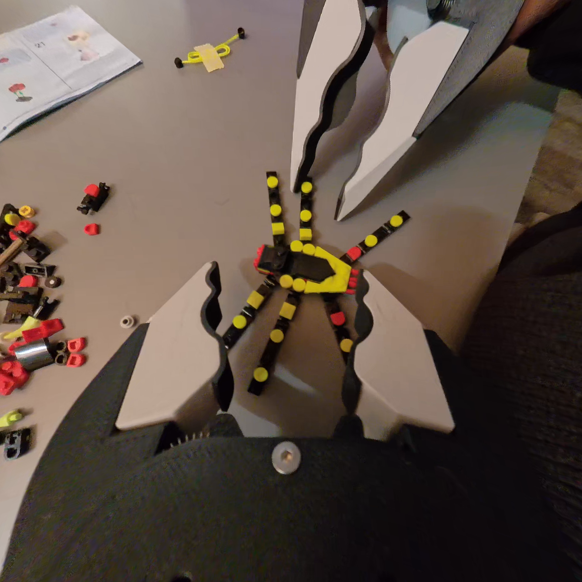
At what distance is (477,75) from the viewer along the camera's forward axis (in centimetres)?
11.1

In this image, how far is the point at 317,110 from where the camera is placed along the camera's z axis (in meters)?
0.14

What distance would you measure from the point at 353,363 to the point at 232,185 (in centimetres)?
16.6

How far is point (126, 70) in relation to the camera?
21.6cm

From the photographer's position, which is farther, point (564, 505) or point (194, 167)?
point (194, 167)

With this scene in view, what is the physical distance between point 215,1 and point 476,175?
0.999 ft

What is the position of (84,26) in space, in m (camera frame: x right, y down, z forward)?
(-0.192, -0.246, 0.227)

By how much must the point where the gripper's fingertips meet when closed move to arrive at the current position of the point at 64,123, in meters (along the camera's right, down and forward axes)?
(-0.183, -0.121, 0.045)

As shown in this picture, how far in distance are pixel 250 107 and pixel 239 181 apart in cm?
7.6

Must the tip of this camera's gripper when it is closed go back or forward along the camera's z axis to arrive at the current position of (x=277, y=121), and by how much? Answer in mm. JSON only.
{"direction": "forward", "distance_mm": 54}

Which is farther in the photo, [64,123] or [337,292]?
[64,123]

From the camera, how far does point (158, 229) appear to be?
0.17 meters

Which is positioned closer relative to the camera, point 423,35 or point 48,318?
point 423,35

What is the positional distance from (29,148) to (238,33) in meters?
0.20

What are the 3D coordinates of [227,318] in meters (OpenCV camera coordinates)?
(-0.041, 0.018, 0.159)

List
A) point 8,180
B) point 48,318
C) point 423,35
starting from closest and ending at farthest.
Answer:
point 423,35 → point 48,318 → point 8,180

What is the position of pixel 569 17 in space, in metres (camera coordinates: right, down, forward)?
(0.176, -0.172, 0.154)

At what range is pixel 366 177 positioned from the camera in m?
0.15

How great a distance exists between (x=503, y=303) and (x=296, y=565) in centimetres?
15.9

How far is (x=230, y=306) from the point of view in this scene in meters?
0.16

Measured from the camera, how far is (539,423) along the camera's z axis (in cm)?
9.7

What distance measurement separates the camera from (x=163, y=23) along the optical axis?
9.23 inches

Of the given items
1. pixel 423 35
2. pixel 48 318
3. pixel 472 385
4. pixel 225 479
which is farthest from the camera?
pixel 48 318

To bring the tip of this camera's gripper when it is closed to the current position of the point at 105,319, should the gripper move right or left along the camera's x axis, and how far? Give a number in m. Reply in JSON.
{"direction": "left", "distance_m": 0.118}

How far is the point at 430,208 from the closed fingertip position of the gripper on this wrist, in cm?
12.4

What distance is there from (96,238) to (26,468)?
0.14m

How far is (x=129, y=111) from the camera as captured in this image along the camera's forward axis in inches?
8.00
